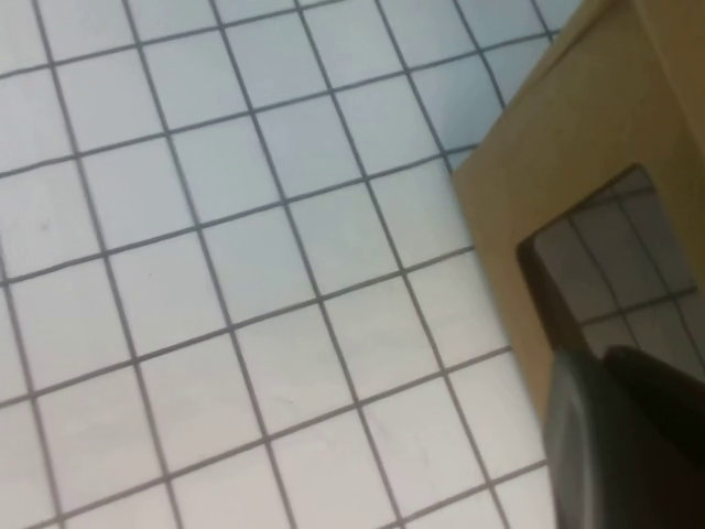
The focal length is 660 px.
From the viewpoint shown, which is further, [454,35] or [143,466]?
[454,35]

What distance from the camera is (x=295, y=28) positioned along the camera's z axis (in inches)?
13.53

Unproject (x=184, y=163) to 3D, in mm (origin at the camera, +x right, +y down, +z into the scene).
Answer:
(-74, -51, 312)

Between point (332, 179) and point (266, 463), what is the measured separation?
0.134 metres

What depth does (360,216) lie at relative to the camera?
1.034 ft

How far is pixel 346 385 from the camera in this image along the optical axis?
11.39 inches

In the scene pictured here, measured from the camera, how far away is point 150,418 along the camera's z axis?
0.901 feet

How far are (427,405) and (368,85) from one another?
0.532 ft

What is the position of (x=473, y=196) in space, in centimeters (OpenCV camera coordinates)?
(5.9, -3.5, 30.5)

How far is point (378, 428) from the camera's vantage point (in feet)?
0.934

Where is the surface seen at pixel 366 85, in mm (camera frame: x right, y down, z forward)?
(11, -95, 338)

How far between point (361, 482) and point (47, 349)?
0.466 ft

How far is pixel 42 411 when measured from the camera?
0.272 m

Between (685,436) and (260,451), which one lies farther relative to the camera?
(260,451)

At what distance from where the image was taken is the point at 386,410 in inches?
11.32

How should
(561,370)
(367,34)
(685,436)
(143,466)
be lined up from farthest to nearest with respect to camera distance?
(367,34) → (143,466) → (561,370) → (685,436)

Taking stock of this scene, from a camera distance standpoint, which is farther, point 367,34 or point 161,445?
point 367,34

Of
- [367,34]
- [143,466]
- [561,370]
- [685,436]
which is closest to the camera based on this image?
[685,436]

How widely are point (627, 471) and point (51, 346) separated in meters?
0.256

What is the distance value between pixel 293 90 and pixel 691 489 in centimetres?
29.1

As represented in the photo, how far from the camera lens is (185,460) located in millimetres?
271

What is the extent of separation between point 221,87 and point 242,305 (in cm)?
11.2

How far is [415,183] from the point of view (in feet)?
1.064
